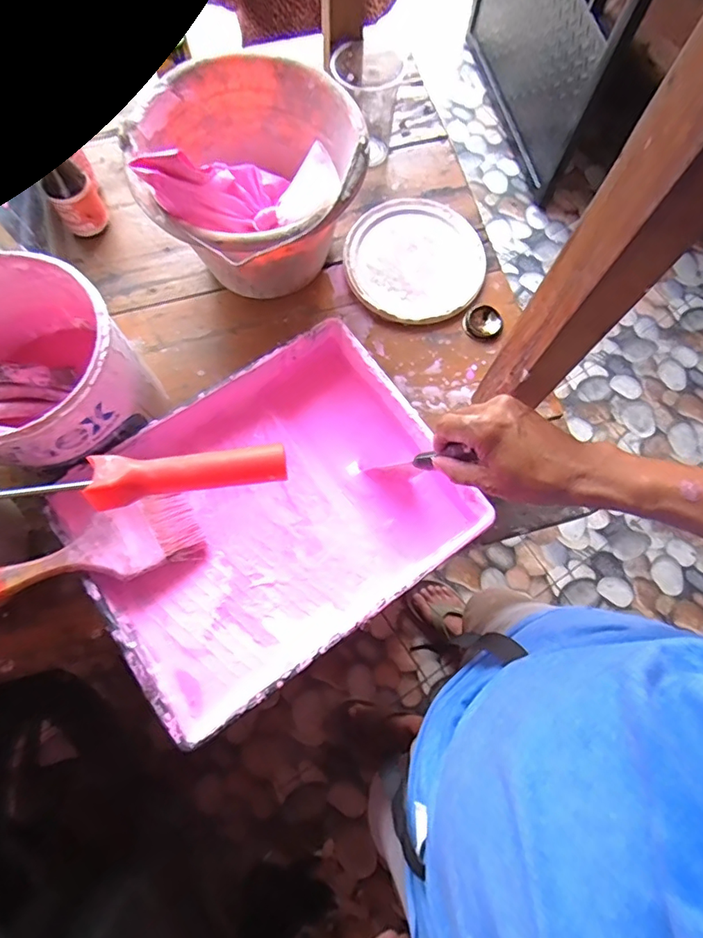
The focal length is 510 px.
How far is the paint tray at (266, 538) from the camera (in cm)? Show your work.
Edge pixels: (113, 638), (416, 410)
Real size: about 38.9 cm
Size in pixels = sqrt((416 - 113)^2 + (638 - 410)^2) = 379 px
Depth = focal length * real size / size in pixels = 510 * 38.9 / 379 = 52.3 cm
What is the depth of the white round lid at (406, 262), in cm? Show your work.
Edge pixels: (343, 263), (487, 263)
Real size: about 18.8 cm
Size in pixels = 487 - 343 = 144 px
Depth = focal length * real size / size in pixels = 510 * 18.8 / 144 = 66.6 cm
